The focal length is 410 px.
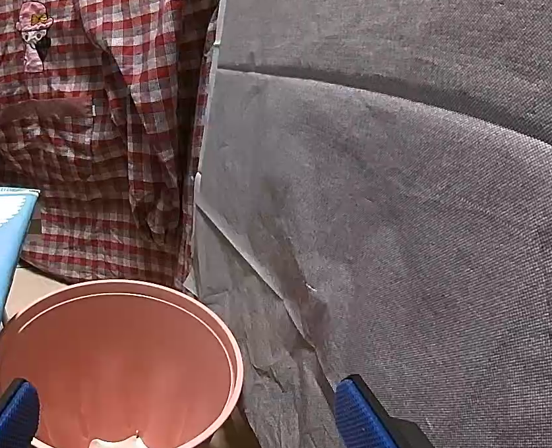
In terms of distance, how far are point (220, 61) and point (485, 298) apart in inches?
17.33

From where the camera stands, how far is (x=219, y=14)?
495 millimetres

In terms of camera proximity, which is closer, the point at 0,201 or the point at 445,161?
the point at 445,161

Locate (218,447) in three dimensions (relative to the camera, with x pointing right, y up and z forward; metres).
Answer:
(-0.077, -0.344, 0.555)

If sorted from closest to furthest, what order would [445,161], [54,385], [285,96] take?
[445,161]
[285,96]
[54,385]

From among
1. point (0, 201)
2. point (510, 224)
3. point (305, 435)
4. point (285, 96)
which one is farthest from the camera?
point (0, 201)

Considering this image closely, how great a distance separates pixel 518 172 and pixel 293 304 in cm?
22.3

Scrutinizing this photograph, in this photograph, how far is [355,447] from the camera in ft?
0.322

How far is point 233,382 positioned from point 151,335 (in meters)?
0.156

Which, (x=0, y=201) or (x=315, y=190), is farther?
(x=0, y=201)

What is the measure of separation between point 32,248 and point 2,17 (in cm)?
54.3

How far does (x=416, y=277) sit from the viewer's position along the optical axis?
198mm

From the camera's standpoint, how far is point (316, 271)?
291 mm

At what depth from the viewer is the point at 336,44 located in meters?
0.260

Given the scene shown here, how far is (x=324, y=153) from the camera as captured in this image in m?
0.283

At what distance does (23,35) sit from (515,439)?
2.945 ft

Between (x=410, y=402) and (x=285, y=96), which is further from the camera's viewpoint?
(x=285, y=96)

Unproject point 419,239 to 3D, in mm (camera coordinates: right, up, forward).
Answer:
(74, -6, 198)

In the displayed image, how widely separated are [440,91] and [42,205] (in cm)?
85.6

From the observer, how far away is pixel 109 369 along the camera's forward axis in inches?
18.66

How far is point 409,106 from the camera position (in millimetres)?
201

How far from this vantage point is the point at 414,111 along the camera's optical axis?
197 millimetres

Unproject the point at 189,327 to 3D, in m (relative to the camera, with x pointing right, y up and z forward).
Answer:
(-0.098, -0.119, 0.447)
